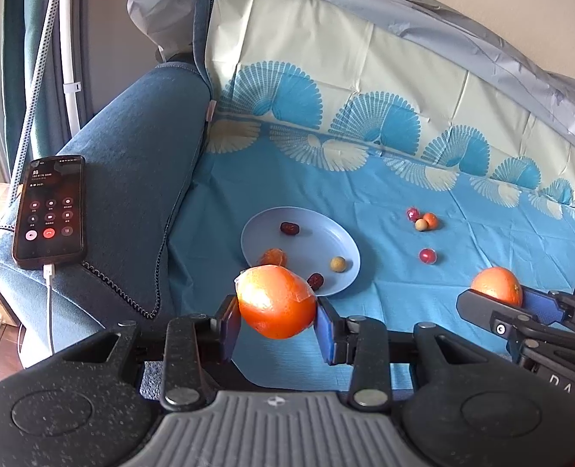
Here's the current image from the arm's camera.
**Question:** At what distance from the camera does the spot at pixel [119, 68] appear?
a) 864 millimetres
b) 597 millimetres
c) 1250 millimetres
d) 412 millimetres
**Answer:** a

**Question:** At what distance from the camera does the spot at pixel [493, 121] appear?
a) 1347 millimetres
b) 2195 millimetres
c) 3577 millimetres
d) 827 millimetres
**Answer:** d

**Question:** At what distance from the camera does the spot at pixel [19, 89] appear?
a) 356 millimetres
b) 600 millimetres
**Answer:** b

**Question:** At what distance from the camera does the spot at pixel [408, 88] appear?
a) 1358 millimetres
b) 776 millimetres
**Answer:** b

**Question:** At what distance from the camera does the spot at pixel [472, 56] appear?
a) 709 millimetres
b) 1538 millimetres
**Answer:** a

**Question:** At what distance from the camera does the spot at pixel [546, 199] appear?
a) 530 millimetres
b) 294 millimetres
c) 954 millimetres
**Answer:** c

